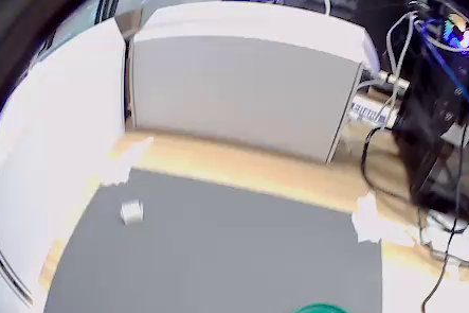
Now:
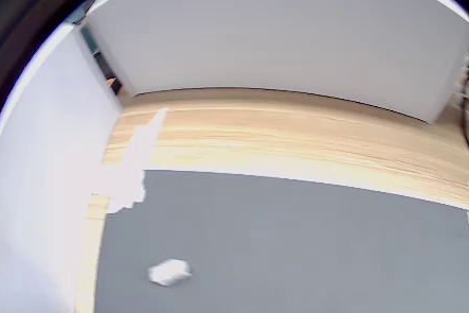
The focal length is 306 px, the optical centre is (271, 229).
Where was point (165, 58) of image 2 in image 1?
[163, 99]
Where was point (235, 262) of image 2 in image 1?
[174, 217]
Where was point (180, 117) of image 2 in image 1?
[161, 142]
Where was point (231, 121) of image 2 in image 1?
[190, 149]
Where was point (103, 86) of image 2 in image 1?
[121, 101]
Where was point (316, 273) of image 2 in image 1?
[222, 229]
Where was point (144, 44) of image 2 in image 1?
[155, 83]
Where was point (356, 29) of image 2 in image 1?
[273, 87]
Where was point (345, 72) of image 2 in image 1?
[265, 122]
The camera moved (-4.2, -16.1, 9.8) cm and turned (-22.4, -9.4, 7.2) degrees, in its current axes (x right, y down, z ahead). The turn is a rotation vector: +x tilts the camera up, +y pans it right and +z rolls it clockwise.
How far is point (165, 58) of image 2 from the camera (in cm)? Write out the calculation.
Match in image 1: (163, 99)
Lens distortion: too large to triangulate
Estimated depth ≈ 22.0 cm
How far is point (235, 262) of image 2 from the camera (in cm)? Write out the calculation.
Match in image 1: (174, 217)
Lens distortion: too large to triangulate
Estimated depth ≈ 23.0 cm
